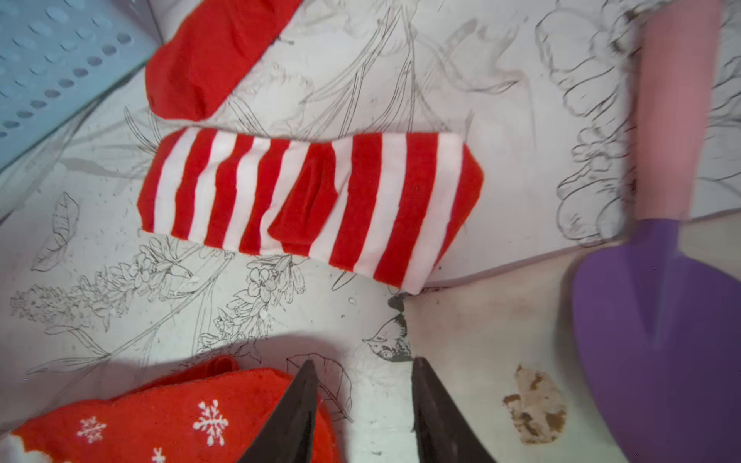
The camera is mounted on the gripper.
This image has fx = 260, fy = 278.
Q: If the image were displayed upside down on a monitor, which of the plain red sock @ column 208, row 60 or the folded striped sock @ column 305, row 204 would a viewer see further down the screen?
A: The plain red sock.
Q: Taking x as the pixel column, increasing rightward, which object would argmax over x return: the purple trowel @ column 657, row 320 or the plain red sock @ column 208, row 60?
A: The purple trowel.
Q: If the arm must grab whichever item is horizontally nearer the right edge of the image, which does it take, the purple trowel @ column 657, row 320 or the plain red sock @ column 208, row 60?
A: The purple trowel.
